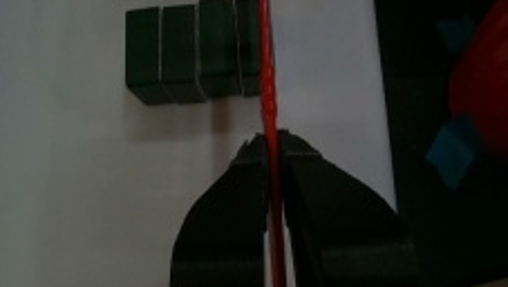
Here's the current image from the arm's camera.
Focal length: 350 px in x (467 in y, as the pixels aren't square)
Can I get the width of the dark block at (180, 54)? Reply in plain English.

Maybe 0.02 metres.

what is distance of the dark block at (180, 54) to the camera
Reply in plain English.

0.20 metres from the camera.

